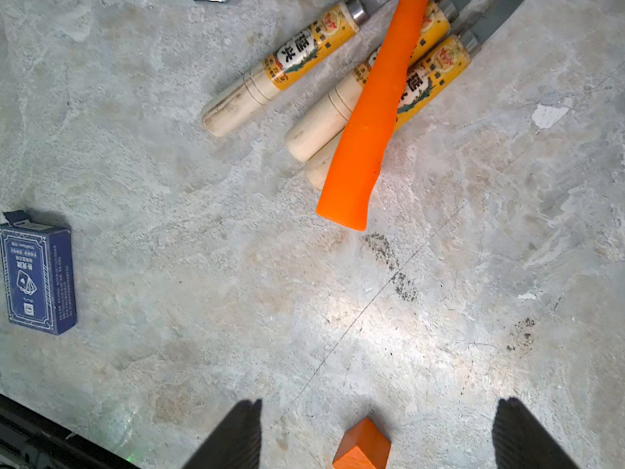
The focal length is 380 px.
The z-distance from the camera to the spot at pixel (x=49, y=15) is 35.0 centimetres.
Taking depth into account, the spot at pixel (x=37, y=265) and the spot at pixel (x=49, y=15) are 20.5 centimetres apart.
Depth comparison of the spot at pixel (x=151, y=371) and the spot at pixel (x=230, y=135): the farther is the spot at pixel (x=151, y=371).
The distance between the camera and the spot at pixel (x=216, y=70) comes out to 30.0 centimetres.
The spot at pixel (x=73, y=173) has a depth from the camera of 37.9 centimetres.
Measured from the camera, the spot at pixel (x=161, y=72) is 31.9 centimetres away.
